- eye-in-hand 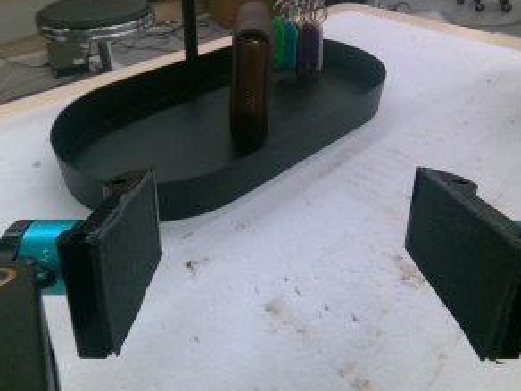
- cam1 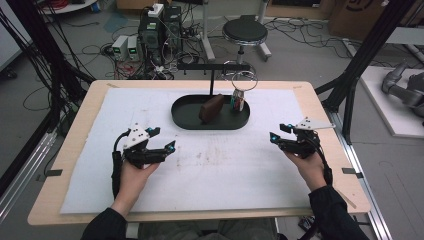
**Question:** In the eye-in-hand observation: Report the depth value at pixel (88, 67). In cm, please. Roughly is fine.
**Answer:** 195 centimetres

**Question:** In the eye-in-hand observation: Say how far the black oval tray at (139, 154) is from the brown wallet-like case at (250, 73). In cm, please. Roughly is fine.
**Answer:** 10 centimetres

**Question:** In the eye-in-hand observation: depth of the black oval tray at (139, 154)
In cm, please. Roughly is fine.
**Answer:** 29 centimetres

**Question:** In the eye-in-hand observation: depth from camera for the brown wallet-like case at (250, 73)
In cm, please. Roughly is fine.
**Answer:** 25 centimetres

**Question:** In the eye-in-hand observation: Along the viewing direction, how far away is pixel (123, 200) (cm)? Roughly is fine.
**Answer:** 9 centimetres

